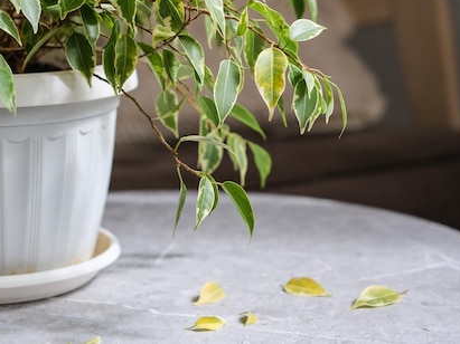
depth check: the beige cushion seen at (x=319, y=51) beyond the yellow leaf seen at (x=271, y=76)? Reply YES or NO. YES.
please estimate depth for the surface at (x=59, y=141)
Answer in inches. About 51.1 in.
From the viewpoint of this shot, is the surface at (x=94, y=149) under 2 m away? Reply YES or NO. YES.
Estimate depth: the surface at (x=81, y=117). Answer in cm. About 130.8 cm.
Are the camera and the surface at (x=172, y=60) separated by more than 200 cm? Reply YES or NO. NO.
